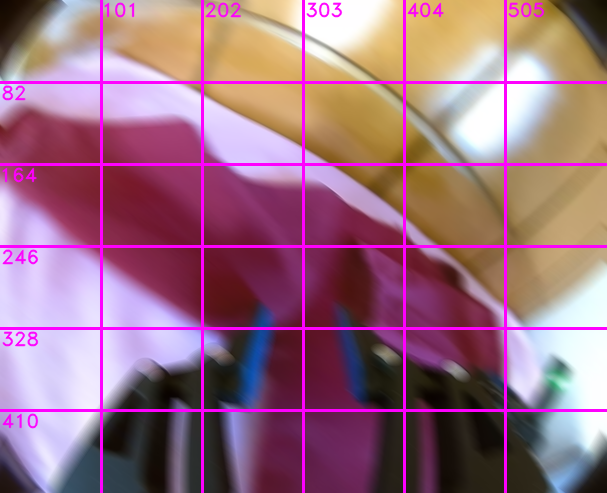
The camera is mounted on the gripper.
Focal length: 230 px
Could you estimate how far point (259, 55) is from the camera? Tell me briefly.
The depth at point (259, 55) is 25.8 cm.

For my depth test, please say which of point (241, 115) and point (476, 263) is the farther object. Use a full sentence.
Of point (241, 115) and point (476, 263), the one farther from the camera is point (476, 263).

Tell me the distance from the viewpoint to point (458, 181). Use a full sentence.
From the look of it, point (458, 181) is 37.2 cm from the camera.

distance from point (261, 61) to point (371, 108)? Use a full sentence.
Taking depth into account, point (261, 61) and point (371, 108) are 19.1 cm apart.

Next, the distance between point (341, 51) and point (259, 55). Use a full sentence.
Measured point to point, point (341, 51) and point (259, 55) are 12.2 cm apart.

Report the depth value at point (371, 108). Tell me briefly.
The camera is separated from point (371, 108) by 31.1 cm.

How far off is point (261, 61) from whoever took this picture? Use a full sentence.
From where the picture was taken, point (261, 61) is about 26.7 cm away.

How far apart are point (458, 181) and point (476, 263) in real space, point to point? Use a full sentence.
The real-world distance between point (458, 181) and point (476, 263) is approximately 28.2 cm.

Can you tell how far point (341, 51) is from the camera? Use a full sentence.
From where the picture was taken, point (341, 51) is about 24.2 cm away.

